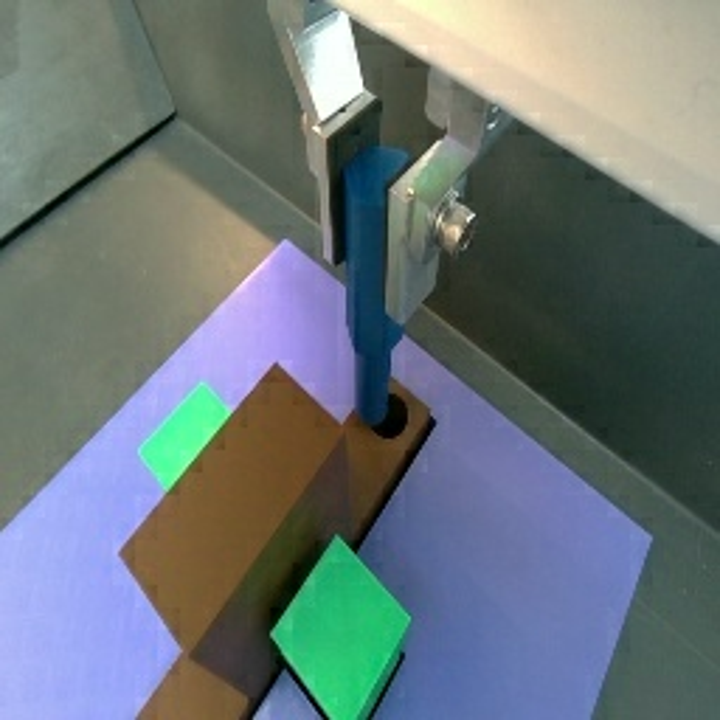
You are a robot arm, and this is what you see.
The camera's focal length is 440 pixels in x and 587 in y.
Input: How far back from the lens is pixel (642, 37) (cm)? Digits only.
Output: 5.7
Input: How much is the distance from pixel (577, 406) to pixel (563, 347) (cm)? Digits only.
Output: 3.1
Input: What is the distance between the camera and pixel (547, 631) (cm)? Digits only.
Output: 17.7
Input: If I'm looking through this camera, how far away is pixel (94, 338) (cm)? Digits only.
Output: 31.8
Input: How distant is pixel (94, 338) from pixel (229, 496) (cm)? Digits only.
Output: 25.3
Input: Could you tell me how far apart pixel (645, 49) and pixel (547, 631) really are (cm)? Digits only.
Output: 17.0
